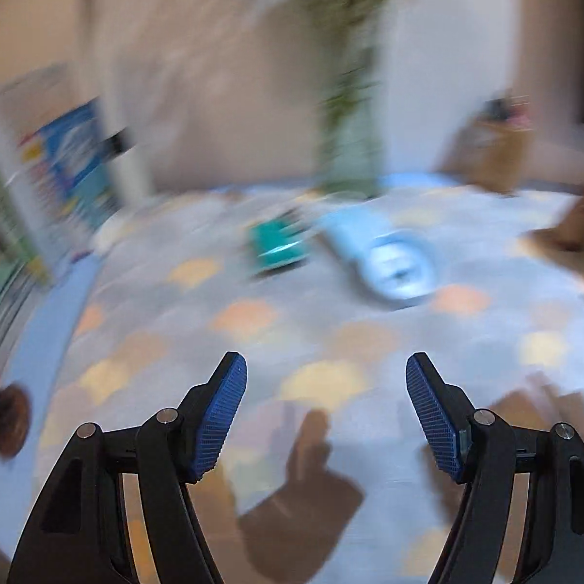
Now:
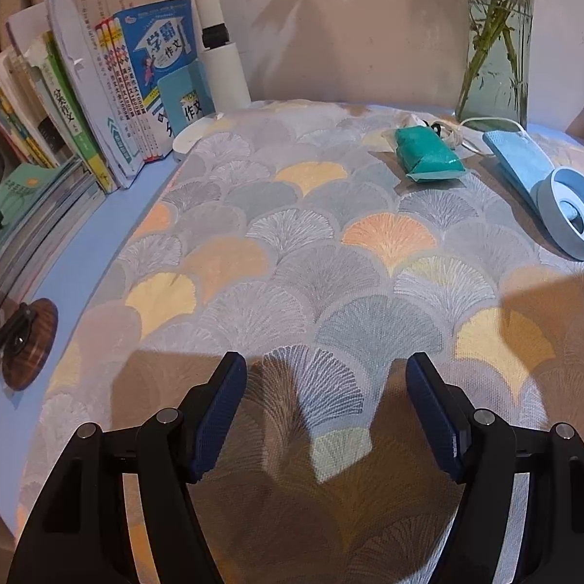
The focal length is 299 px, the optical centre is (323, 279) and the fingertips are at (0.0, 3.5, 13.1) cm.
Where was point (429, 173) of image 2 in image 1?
[274, 263]
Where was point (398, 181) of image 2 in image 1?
[255, 270]
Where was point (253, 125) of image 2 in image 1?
[153, 227]
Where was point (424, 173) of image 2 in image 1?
[270, 264]
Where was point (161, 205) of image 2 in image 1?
[92, 306]
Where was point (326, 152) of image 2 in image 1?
[205, 249]
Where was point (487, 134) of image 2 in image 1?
[326, 216]
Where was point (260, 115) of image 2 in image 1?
[159, 215]
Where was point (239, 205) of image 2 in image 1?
[146, 304]
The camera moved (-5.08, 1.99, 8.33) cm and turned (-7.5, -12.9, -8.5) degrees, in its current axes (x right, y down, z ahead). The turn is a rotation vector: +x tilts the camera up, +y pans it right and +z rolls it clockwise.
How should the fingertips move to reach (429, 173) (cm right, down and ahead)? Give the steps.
In image 1: (274, 263)
Lens distortion: too large to triangulate
Depth ≈ 18.6 cm
Right of the camera ≈ 7.2 cm
Down from the camera ≈ -7.3 cm
From the fingertips = (right, down, depth) - fingertips = (7.2, -7.3, 18.6) - (0.0, 3.5, 13.1) = (7.2, -10.8, 5.5) cm
Is that point where the fingertips would close? no
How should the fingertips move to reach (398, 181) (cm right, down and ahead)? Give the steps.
In image 1: (255, 270)
Lens distortion: too large to triangulate
Depth ≈ 20.6 cm
Right of the camera ≈ 5.4 cm
Down from the camera ≈ -7.2 cm
From the fingertips = (right, down, depth) - fingertips = (5.4, -7.2, 20.6) - (0.0, 3.5, 13.1) = (5.4, -10.7, 7.5) cm
Is that point where the fingertips would close? no
